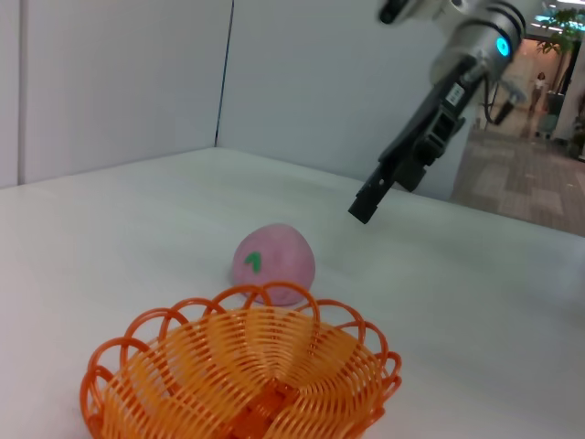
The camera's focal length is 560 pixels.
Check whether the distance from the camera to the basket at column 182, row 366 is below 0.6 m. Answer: Yes.
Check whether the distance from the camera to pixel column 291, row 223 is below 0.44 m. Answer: No.
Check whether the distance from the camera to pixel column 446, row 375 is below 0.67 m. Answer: Yes.
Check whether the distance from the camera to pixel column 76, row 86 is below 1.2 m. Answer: Yes.
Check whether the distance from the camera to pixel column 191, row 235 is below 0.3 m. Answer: No.
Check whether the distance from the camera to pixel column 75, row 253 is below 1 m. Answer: Yes.
